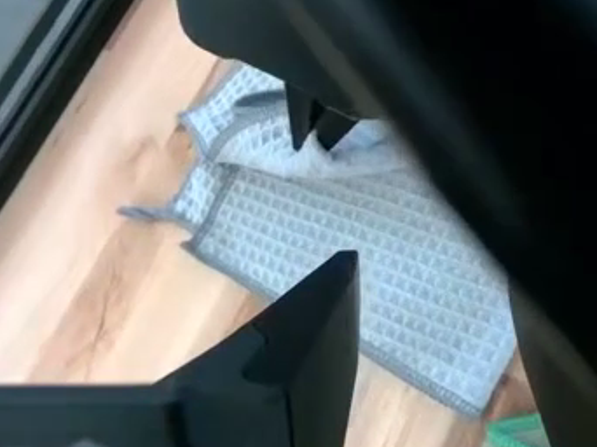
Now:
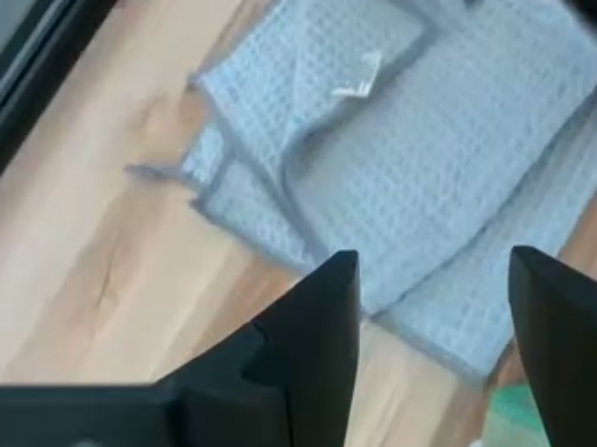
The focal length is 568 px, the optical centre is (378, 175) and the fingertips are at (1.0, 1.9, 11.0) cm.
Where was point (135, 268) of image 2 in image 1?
[130, 310]
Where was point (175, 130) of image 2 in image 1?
[166, 170]
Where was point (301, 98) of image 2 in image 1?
[287, 136]
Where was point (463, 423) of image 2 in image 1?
out of view
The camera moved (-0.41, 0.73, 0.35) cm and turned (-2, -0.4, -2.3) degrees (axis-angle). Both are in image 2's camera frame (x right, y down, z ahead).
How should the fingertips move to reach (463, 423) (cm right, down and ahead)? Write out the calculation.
In image 1: out of view, so can't triangulate
Depth by eye ≈ 24.5 cm
Right of the camera = (x - centre x) · depth / focal length = (463 - 378) · 24.5 / 568 = 3.7 cm
Down from the camera = (y - centre y) · depth / focal length = (423 - 175) · 24.5 / 568 = 10.7 cm
From the fingertips = (right, down, depth) - fingertips = (3.7, 10.7, 24.5) - (1.0, 1.9, 11.0) = (2.7, 8.8, 13.5) cm
Between the fingers? no
